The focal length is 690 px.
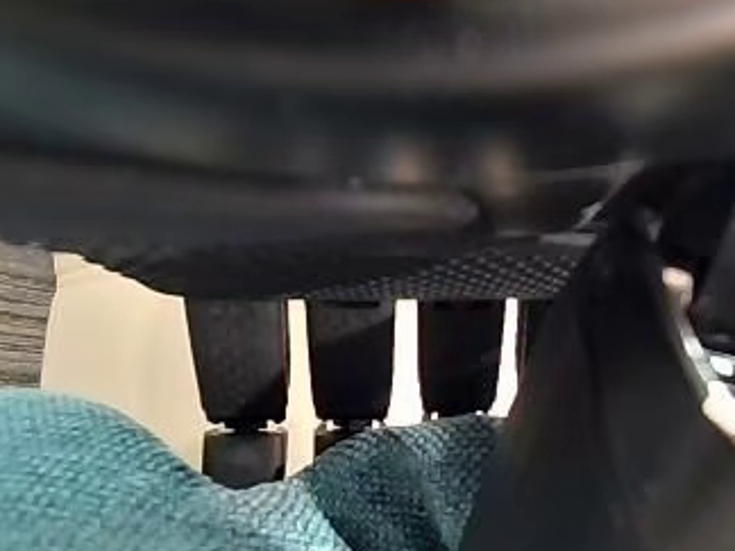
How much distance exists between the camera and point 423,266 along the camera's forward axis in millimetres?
83

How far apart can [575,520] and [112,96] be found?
2.01 inches

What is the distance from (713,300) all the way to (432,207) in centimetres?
2.6

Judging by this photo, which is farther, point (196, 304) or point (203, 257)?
point (196, 304)

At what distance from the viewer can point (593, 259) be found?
0.067m

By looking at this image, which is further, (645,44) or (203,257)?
(203,257)

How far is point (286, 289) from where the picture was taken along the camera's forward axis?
0.089 metres

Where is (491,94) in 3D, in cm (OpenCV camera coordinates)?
(0.9, -1.3, 5.3)

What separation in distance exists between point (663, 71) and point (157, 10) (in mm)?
36

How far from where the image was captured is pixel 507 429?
73 millimetres

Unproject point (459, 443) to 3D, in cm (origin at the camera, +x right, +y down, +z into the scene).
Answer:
(1.2, 2.2, 8.9)

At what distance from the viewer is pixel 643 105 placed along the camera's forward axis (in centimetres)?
5.3

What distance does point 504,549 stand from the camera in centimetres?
6.5

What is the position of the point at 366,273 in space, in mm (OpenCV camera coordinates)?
(0, 0, 86)

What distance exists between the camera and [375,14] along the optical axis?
5.1 cm

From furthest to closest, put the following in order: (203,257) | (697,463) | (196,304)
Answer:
(196,304)
(203,257)
(697,463)

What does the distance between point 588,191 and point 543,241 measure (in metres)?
0.014

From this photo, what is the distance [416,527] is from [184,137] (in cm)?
5.3

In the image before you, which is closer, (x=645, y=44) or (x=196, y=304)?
(x=645, y=44)

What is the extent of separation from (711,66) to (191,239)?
47mm

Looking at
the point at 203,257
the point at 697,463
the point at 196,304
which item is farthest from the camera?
the point at 196,304

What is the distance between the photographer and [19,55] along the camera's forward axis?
55mm

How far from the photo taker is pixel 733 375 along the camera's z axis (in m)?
0.057
